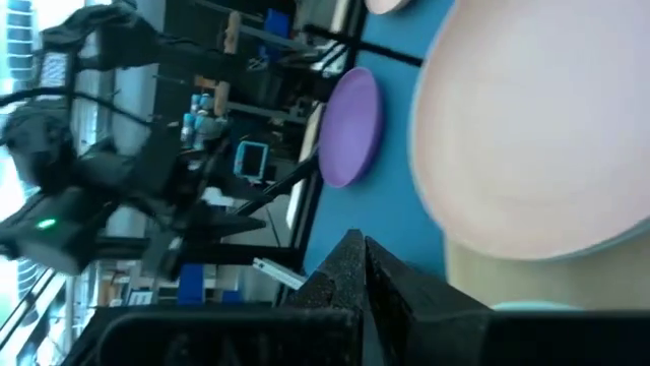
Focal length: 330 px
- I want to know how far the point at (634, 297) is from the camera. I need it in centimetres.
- The camera is 15.4cm from the point at (634, 297).
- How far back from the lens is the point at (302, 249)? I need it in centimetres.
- I'd estimate 70.4cm.
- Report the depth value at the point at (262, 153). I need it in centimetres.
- Close to 265.8cm.
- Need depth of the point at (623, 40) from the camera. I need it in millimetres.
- Estimated at 169mm.
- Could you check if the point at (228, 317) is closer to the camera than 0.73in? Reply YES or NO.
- NO
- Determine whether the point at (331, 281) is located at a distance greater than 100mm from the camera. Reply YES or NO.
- NO
